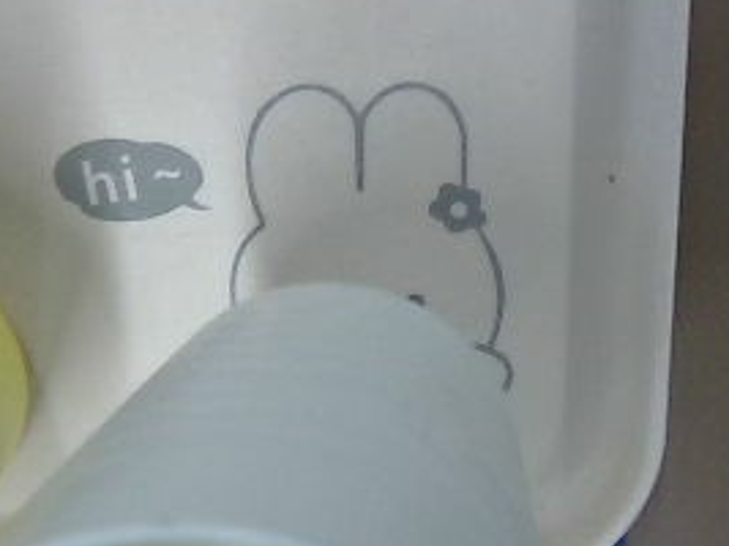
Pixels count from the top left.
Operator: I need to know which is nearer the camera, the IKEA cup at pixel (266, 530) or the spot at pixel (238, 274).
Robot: IKEA cup at pixel (266, 530)
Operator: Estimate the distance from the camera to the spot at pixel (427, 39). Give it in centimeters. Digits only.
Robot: 23.3
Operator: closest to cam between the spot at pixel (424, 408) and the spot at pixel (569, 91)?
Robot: spot at pixel (424, 408)
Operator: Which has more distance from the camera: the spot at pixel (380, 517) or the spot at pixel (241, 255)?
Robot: spot at pixel (241, 255)
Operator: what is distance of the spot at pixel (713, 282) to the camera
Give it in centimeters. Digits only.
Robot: 24.2
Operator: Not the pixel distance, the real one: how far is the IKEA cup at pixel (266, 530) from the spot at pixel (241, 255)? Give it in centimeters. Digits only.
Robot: 14.0
